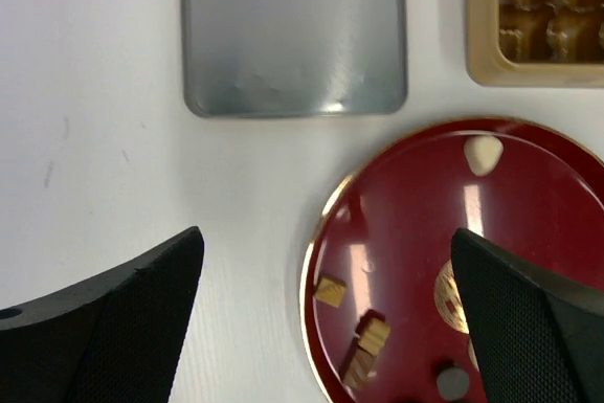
the plate at 552,204 left/right of gripper: Right.
tool tip to the plate at 552,204 along axis: 13.7 cm.
